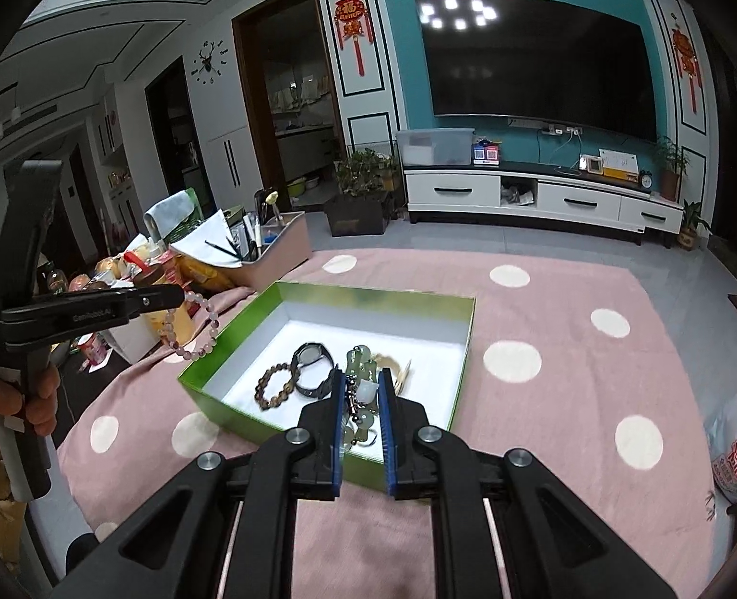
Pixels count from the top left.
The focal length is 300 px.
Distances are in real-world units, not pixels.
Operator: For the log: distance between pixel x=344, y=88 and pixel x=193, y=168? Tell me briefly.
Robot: That's roughly 291.3 cm.
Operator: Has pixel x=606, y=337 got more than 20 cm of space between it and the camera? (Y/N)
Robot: Y
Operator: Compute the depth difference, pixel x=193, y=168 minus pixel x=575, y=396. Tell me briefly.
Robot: It's 318.2 cm farther away.
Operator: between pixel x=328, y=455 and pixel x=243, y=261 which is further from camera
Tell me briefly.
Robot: Farther: pixel x=243, y=261
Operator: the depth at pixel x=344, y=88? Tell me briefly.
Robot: Close to 177.5 cm.
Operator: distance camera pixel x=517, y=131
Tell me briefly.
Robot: Pixel x=517, y=131 sits about 157.8 cm away.
